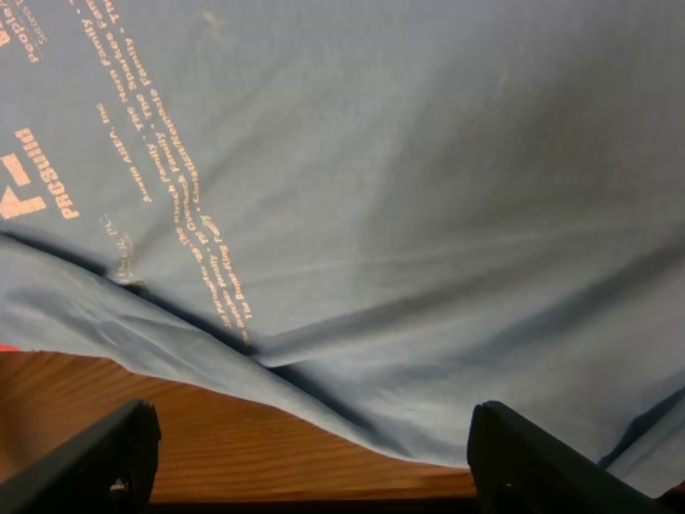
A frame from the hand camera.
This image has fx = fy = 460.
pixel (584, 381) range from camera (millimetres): 232
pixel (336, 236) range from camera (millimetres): 230
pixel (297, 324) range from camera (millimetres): 264
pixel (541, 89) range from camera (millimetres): 176
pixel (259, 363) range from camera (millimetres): 285
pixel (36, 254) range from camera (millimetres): 289
